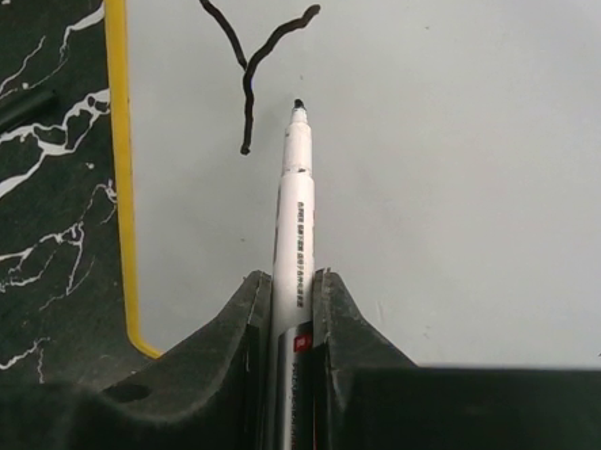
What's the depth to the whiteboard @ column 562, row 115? Its depth is about 19.8 centimeters.
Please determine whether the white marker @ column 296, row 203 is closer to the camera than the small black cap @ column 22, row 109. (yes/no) yes
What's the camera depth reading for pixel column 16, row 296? About 33.5 centimeters from the camera.
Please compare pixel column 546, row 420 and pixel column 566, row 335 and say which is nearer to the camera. Pixel column 546, row 420, I think.
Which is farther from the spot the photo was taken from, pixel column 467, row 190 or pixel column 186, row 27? Pixel column 467, row 190, it's more distant.
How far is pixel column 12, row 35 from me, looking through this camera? About 35.1 centimeters.
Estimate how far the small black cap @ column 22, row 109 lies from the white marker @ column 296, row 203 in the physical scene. About 25.8 centimeters apart.
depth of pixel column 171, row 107 It's roughly 20.3 centimeters from the lens.
